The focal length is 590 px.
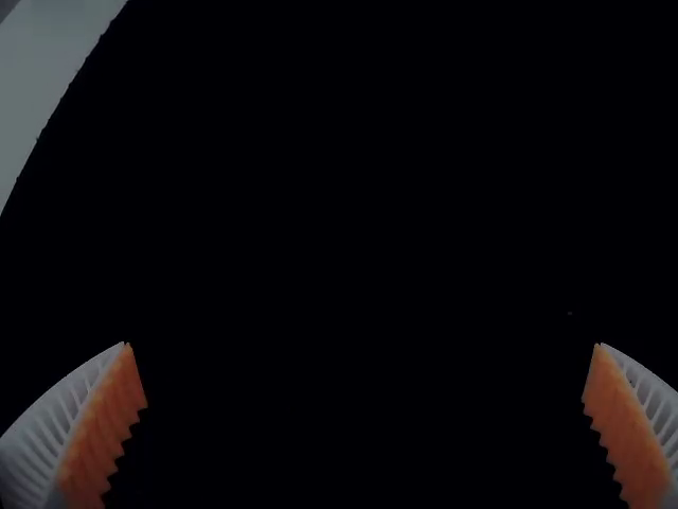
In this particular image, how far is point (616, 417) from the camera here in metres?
0.108

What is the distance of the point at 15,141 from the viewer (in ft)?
1.068

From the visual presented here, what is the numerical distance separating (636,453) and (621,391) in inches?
0.56

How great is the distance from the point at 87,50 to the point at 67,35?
4.8 cm

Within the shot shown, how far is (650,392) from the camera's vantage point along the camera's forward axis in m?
0.103

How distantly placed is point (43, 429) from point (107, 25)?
0.416m

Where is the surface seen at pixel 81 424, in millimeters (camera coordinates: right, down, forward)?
(-54, 30, 94)

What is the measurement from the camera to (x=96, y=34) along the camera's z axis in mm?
392

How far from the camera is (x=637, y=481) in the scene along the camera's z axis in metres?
0.095

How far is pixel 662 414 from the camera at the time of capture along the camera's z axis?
9.7 cm

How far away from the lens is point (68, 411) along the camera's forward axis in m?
0.095

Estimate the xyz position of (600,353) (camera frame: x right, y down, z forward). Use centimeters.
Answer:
(5.1, 2.0, 11.9)

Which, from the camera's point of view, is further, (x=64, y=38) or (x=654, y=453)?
(x=64, y=38)

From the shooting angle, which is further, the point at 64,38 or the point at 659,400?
the point at 64,38

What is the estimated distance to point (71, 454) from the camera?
8.7cm

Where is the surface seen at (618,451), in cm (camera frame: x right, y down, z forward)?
(5.2, 3.9, 10.6)

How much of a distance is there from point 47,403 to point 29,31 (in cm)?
47.8

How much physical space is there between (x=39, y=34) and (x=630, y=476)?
531mm

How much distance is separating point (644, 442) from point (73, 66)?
1.423 ft

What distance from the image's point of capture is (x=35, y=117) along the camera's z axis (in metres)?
0.338
